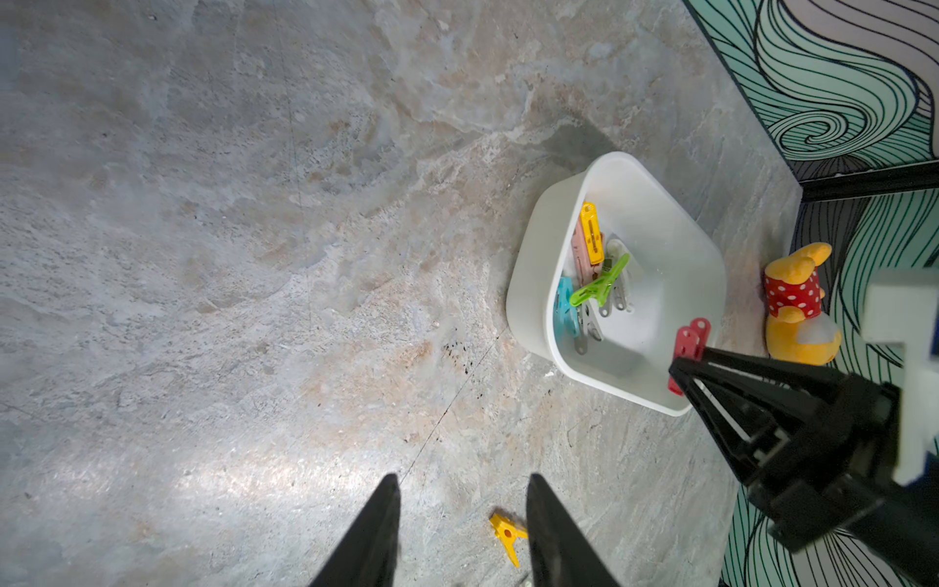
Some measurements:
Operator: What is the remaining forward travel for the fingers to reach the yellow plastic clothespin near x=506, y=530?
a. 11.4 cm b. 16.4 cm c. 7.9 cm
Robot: a. 11.4 cm
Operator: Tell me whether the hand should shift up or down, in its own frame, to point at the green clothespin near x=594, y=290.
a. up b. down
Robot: b. down
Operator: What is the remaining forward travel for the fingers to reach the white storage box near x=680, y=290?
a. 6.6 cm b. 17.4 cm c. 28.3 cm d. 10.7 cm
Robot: c. 28.3 cm
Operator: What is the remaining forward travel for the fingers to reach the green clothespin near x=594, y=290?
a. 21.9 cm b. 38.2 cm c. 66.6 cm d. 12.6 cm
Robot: a. 21.9 cm
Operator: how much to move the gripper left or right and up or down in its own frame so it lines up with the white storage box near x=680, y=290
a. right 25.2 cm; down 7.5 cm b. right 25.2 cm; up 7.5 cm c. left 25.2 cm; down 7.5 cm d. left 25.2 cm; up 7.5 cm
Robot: a. right 25.2 cm; down 7.5 cm
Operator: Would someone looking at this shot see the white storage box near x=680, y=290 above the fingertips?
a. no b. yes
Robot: b. yes
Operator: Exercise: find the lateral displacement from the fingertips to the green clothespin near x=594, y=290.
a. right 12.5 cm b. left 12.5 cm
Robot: a. right 12.5 cm
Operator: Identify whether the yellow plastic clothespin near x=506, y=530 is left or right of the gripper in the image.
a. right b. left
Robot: a. right
